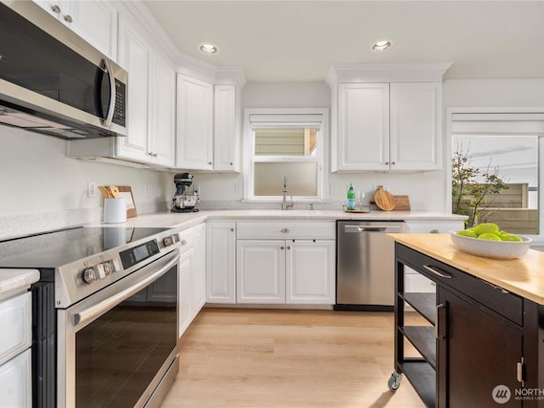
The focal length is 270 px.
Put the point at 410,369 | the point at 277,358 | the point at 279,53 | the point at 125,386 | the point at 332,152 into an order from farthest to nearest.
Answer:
the point at 332,152 > the point at 279,53 > the point at 277,358 > the point at 410,369 > the point at 125,386

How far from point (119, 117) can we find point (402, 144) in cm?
251

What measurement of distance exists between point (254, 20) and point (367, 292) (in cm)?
245

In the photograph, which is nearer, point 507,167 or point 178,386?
point 178,386

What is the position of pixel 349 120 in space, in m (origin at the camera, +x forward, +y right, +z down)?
(2.81, 0.79, -0.85)

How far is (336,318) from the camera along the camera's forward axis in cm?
244

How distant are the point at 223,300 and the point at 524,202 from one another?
11.5 ft

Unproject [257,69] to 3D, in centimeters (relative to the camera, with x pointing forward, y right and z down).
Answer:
(282, -15, -138)

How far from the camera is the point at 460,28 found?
213 centimetres

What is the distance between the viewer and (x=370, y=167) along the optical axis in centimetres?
282

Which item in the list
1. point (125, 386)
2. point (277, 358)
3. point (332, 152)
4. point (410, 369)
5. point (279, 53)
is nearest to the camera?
point (125, 386)

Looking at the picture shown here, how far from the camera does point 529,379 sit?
0.72 metres

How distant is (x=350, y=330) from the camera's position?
224cm

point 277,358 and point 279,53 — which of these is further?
point 279,53

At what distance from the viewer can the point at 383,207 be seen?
2983mm

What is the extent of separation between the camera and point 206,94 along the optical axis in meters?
2.76

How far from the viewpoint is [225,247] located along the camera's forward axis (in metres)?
2.55

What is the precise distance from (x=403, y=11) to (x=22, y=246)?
261 cm

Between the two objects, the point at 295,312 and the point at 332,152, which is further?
the point at 332,152

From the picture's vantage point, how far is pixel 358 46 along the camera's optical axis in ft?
7.83

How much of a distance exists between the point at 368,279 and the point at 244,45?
2.36 m

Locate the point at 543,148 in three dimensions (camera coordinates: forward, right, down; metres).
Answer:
(3.06, 3.05, -0.62)

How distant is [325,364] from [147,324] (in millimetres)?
1173
